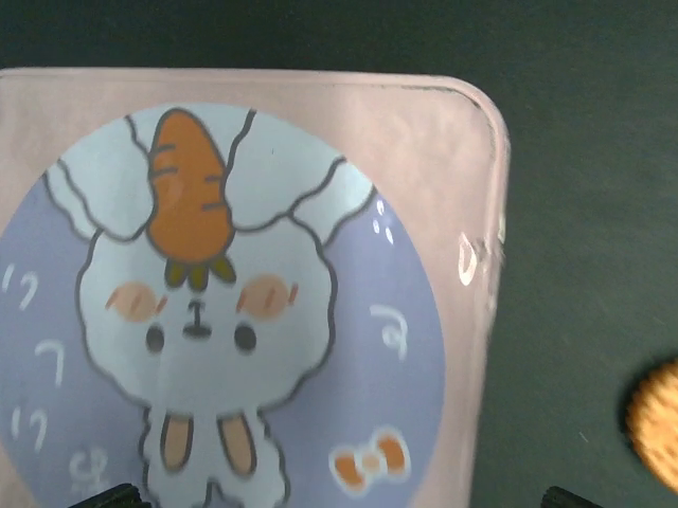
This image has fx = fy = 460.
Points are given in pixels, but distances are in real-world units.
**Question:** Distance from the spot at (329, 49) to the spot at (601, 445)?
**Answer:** 18.6 cm.

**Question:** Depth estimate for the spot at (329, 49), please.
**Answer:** 19.1 cm.

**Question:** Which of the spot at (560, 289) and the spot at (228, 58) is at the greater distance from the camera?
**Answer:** The spot at (228, 58).

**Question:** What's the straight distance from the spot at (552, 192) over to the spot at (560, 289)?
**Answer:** 3.6 cm.

